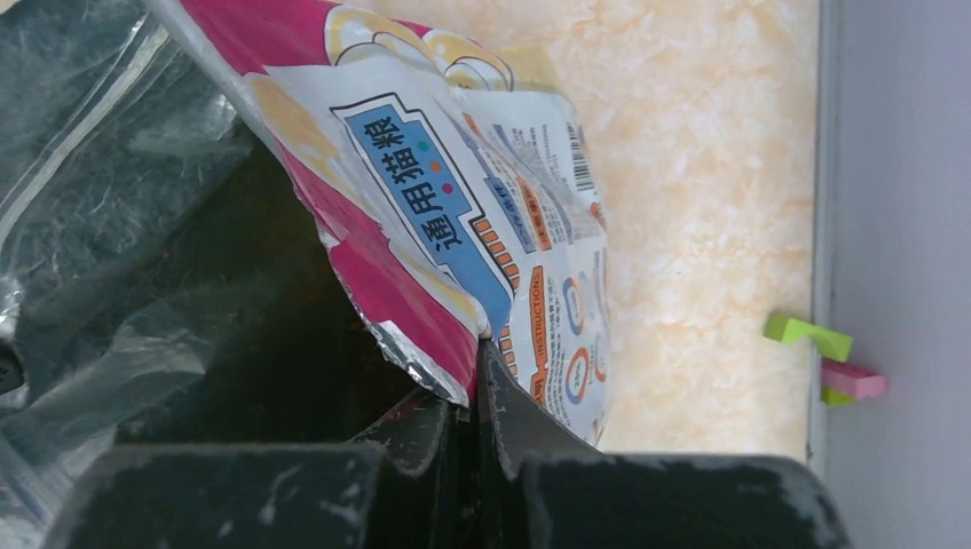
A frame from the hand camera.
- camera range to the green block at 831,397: 52.3 cm.
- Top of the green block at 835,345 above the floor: 2.9 cm.
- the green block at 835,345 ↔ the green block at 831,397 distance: 8.7 cm.
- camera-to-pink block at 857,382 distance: 49.1 cm.
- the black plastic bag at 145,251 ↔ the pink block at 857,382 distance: 60.0 cm.
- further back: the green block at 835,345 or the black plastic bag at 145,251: The green block.
